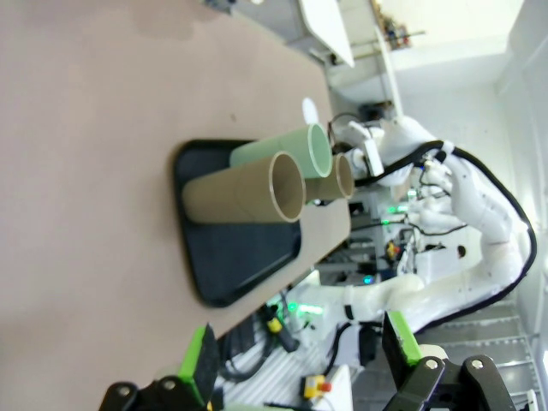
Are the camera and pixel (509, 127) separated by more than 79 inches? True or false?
true
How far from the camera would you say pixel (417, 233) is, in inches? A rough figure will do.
approx. 103 inches
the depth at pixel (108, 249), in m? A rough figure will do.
approx. 0.33 metres
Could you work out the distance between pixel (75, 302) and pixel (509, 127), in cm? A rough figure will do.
approx. 518 centimetres
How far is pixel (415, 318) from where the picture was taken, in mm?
approx. 765 millimetres
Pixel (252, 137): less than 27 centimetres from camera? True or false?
false
